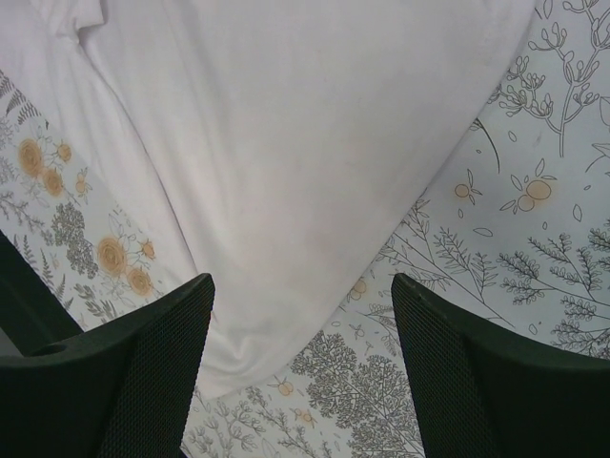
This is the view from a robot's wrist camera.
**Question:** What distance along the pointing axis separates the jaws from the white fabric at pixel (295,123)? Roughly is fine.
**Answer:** Roughly 0.16 metres.

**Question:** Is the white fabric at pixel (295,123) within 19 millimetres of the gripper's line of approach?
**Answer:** no

